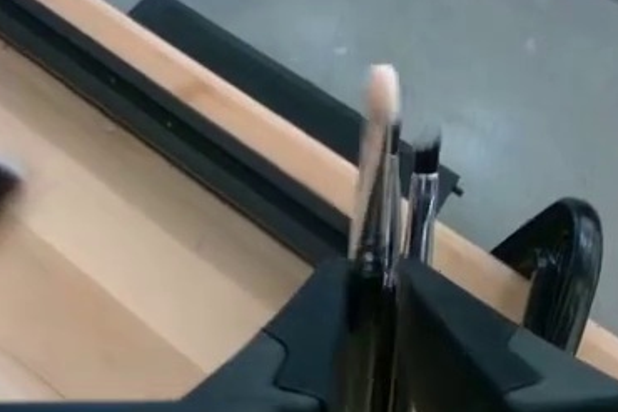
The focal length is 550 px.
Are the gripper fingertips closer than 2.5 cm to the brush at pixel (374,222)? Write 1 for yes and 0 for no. 1
